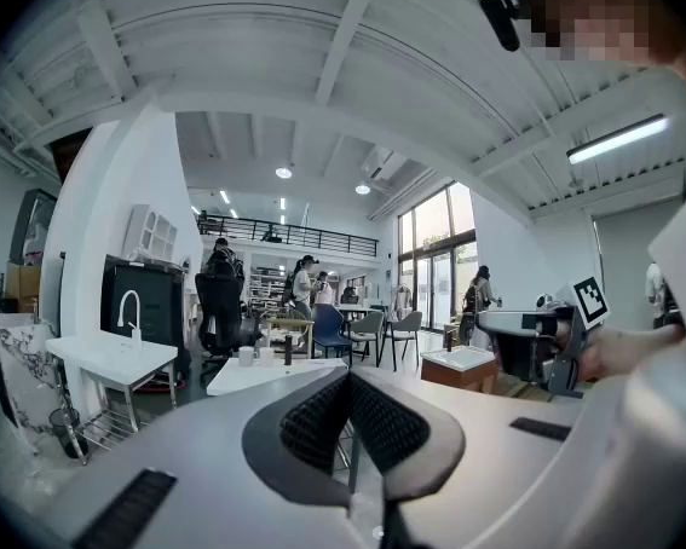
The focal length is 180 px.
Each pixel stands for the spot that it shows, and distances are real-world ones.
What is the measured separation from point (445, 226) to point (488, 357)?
4.521m

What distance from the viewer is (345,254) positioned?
7.174m

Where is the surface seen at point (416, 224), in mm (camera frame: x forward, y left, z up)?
(5998, -2567, 1760)

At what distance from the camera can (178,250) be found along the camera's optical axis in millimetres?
2832

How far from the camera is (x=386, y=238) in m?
7.224

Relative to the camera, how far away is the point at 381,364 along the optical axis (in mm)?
2379

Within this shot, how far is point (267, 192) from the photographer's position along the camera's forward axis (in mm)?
6106

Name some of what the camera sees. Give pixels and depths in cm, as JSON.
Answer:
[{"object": "cups", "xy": [247, 354], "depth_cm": 91.1}]

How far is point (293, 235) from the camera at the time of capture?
6.765 meters

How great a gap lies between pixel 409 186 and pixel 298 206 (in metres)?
4.289

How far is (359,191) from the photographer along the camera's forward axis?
20.273ft

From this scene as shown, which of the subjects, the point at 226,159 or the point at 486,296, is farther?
the point at 226,159

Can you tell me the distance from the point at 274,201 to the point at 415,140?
6.516 metres

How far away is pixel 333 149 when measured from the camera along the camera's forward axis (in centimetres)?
537.0

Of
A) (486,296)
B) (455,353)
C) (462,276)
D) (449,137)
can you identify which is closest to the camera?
(455,353)

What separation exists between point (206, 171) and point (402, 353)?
26.569ft

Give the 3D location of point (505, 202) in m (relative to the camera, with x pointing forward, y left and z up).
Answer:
(2.021, -2.336, 1.053)

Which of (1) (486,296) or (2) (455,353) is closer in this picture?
(2) (455,353)
